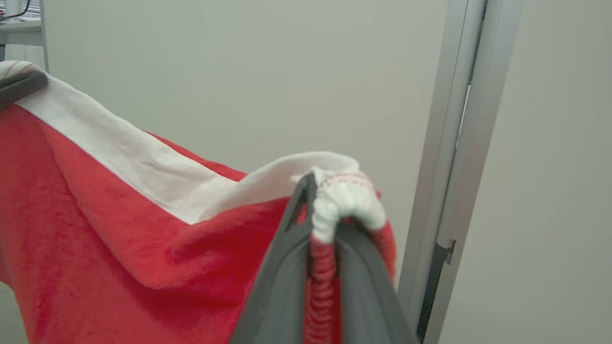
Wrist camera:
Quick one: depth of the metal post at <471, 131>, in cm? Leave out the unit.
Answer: 36.3
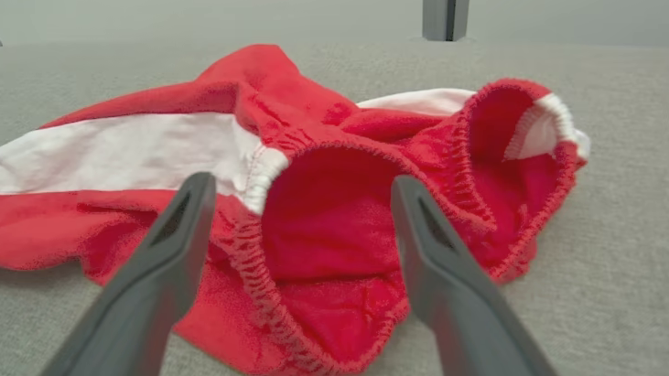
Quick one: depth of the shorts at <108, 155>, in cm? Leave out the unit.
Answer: 21.0
